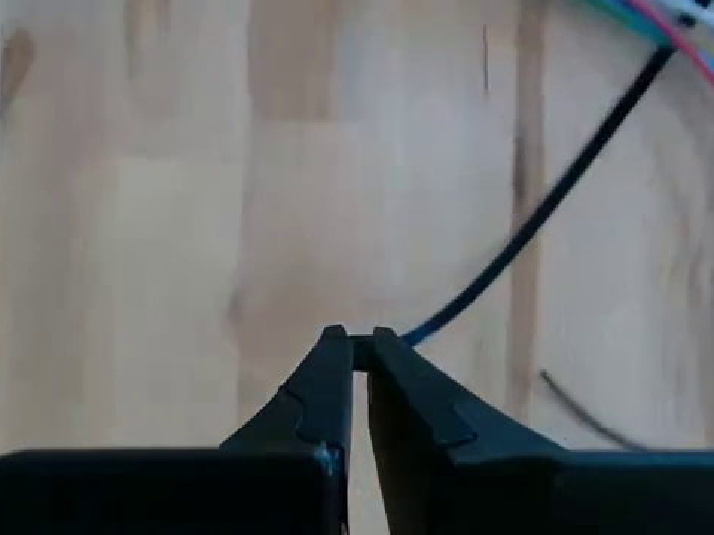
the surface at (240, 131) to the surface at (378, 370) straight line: 0.106 m.
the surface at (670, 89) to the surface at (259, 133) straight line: 0.135 m.
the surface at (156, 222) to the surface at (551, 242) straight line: 0.130 m.
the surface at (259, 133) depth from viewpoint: 0.159 m.
